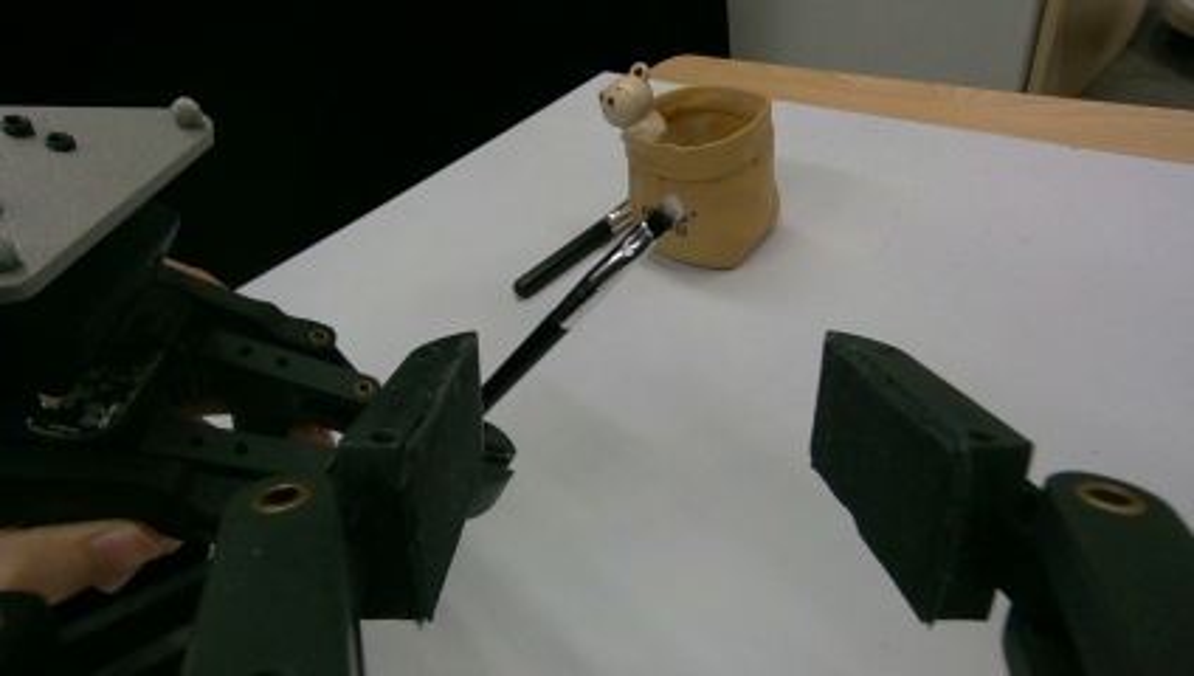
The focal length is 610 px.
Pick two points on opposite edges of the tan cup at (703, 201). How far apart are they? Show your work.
Actual size ≈ 10.4 cm
Opposite edges: (694, 85), (709, 268)
Apparent size = sqrt((709 - 694)^2 + (268 - 85)^2) = 184 px
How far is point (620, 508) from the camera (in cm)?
24.9
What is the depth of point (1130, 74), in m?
1.433
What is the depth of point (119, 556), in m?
0.137
